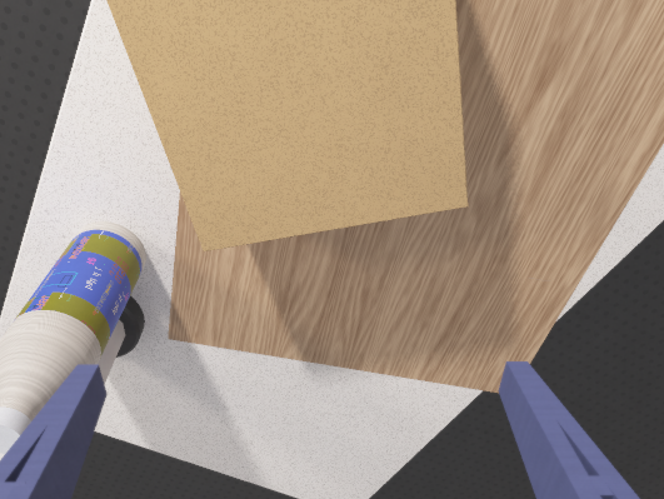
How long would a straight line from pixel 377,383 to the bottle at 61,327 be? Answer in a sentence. Going straight from pixel 377,383 to the bottle at 61,327 covers 0.353 meters.
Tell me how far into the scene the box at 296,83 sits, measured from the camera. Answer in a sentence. The estimated depth of the box at 296,83 from the camera is 0.331 meters.
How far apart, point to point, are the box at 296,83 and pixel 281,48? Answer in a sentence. In the real scene, the box at 296,83 and pixel 281,48 are separated by 0.022 meters, point to point.
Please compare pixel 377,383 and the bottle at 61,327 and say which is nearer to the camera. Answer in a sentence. Of pixel 377,383 and the bottle at 61,327, the shallower in depth is the bottle at 61,327.
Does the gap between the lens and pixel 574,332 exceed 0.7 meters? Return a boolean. true
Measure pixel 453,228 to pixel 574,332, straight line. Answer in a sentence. The 3D distance between pixel 453,228 and pixel 574,332 comes to 1.101 meters.
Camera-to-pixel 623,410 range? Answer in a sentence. Measured from the camera, pixel 623,410 is 1.614 meters away.
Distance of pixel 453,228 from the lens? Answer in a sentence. Along the camera's viewing axis, pixel 453,228 is 0.502 meters out.
